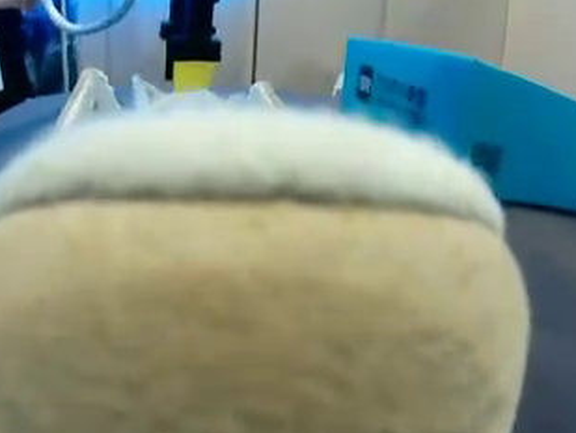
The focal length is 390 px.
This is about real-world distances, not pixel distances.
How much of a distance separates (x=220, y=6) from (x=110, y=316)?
1996 mm

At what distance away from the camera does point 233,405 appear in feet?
0.111

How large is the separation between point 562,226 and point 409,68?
257 millimetres

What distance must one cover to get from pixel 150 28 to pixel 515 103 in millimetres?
1833

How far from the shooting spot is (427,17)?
6.104ft

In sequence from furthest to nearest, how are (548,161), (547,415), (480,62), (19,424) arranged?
(548,161) > (480,62) > (547,415) > (19,424)

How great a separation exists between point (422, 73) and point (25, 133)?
532mm

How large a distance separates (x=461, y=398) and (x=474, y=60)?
14.63 inches

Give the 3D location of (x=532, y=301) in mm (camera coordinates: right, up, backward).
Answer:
(172, -50, -230)

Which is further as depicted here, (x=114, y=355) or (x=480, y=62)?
(x=480, y=62)

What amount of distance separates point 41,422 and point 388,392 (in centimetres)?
3.7

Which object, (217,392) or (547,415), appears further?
(547,415)

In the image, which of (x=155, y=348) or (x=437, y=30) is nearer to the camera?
(x=155, y=348)

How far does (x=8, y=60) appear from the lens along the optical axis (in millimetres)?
1493

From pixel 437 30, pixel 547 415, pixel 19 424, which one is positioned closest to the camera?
pixel 19 424

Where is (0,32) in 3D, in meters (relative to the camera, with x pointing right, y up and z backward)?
(-1.318, 0.974, -1.384)

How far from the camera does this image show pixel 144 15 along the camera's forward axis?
5.518 feet

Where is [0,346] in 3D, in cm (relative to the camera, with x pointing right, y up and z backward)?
(-3.0, -1.3, -3.1)

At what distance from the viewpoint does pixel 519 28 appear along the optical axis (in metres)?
1.854

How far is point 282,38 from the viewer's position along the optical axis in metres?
1.841

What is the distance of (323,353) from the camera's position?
37 millimetres

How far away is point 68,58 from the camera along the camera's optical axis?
170.9 cm

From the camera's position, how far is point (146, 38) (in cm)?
174.0
